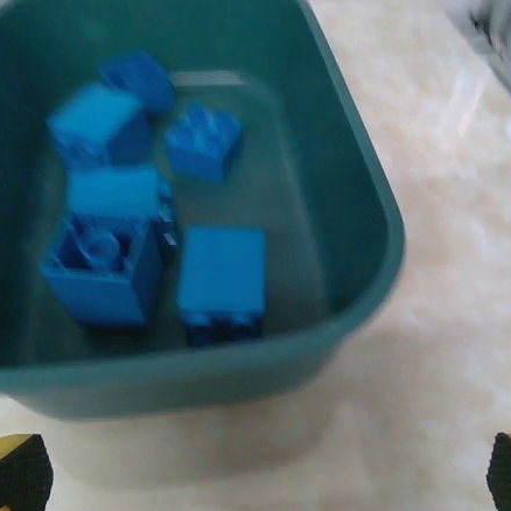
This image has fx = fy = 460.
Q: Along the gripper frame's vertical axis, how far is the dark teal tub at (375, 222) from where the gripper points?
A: The gripper's vertical error to the dark teal tub at (375, 222), expressed in its own frame, is 2.2 centimetres up.
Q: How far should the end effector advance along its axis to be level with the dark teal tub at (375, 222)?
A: For the fingertips to be even with the dark teal tub at (375, 222), the arm must advance 8.6 centimetres.
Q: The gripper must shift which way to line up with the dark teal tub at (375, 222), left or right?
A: With respect to the fingers, the dark teal tub at (375, 222) is located on the right.
